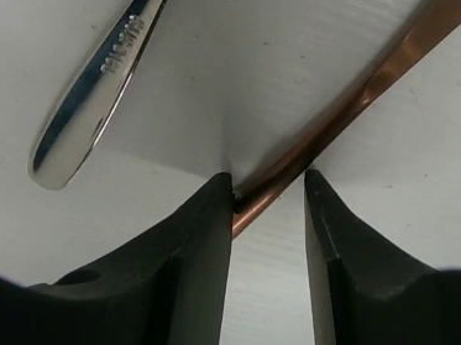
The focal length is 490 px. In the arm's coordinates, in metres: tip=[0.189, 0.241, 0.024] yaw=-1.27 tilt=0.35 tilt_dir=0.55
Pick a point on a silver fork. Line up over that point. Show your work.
Silver fork: at (78, 121)
Where the gripper would land: (269, 176)
Offset right in the image: about -0.056 m
Offset up in the image: about 0.018 m
Image right, in the arm's axes = (cos(yaw), sin(yaw)) = (cos(-1.27), sin(-1.27)) = (0.296, -0.955)
Image up, in the arm's axes = (-sin(yaw), cos(yaw)) = (0.955, 0.296)
Move = offset right * image right + offset up * image up = -0.056 * (0.296, -0.955) + 0.018 * (0.955, 0.296) = (0.001, 0.059) m
Target = tip + move = (0.189, 0.241) + (0.001, 0.059) = (0.190, 0.300) m
Distance to move = sqrt(0.001^2 + 0.059^2) = 0.059 m
Lined up to begin with (within 0.02 m)? 0.059 >= 0.02, so no
